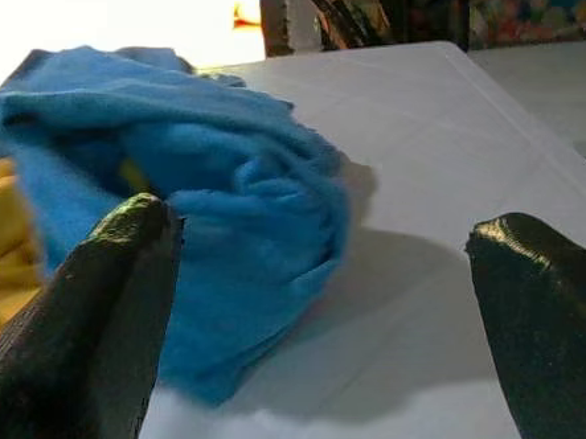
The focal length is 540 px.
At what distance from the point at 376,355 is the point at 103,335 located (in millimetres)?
210

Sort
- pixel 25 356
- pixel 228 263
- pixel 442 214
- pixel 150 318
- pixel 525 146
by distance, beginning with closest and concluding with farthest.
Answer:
pixel 25 356
pixel 150 318
pixel 228 263
pixel 442 214
pixel 525 146

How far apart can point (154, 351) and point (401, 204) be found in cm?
31.4

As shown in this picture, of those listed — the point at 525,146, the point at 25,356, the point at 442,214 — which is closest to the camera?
the point at 25,356

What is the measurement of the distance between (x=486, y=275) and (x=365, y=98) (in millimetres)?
512

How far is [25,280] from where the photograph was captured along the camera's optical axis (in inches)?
10.33

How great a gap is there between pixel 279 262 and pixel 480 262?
4.85 inches

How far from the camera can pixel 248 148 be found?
0.228 meters

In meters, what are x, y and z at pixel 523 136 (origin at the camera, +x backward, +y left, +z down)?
(-0.473, -0.200, -0.072)

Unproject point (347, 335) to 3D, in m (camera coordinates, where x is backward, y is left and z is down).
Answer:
(-0.270, -0.027, 0.058)

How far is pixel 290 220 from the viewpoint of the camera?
0.707ft

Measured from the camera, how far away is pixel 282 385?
0.244 metres

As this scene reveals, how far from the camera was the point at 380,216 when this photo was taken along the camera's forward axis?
14.51 inches

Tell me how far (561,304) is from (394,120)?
464 mm

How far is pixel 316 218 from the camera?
8.55 inches

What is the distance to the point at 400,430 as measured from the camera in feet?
0.726

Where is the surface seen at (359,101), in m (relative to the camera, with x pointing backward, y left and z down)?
(-0.584, -0.071, -0.128)

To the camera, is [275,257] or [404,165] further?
[404,165]

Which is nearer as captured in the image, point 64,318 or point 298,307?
point 64,318

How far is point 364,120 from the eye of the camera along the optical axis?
52.6 centimetres

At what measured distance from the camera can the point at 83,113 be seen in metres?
0.236

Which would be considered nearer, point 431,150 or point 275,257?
point 275,257

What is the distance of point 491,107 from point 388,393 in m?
0.387
